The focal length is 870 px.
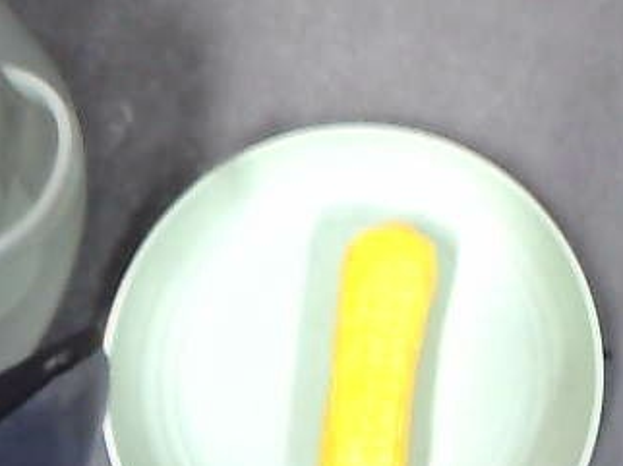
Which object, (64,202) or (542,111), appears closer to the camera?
(64,202)

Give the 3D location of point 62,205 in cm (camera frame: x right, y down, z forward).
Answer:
(-8.0, -0.9, 29.0)

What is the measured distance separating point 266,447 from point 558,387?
123 mm

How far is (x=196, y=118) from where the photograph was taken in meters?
0.429

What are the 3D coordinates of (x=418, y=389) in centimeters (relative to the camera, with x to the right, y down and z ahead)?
(4.5, 6.6, 36.9)

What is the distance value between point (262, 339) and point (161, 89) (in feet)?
0.457

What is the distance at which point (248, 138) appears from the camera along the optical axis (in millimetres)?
422

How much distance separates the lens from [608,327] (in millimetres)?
371

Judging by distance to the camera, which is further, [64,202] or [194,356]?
[194,356]

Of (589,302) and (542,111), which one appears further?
(542,111)

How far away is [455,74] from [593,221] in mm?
99

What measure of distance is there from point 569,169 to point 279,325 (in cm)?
15.2

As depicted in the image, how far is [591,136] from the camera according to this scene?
40.2 cm

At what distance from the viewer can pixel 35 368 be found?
0.378 ft

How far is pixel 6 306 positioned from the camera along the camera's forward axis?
0.334 metres

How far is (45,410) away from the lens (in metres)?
0.112

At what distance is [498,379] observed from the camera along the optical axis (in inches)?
14.38

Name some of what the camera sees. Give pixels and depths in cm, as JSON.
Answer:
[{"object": "corn", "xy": [378, 397], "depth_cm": 33.3}, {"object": "plate", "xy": [194, 356], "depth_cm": 38.3}]
